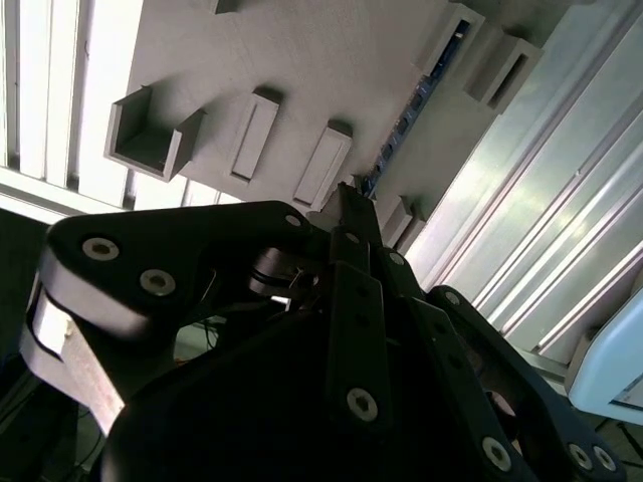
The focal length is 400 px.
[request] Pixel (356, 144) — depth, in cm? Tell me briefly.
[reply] Measured from the camera, pixel (356, 144) is 24.9 cm away.
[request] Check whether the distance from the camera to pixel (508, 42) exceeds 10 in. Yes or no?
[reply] no
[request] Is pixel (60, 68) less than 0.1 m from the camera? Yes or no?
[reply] no
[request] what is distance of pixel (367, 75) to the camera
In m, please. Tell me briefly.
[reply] In camera coordinates, pixel (367, 75) has a depth of 0.228 m.
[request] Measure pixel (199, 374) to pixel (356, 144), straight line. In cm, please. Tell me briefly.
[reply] The straight-line distance between pixel (199, 374) and pixel (356, 144) is 20.6 cm.
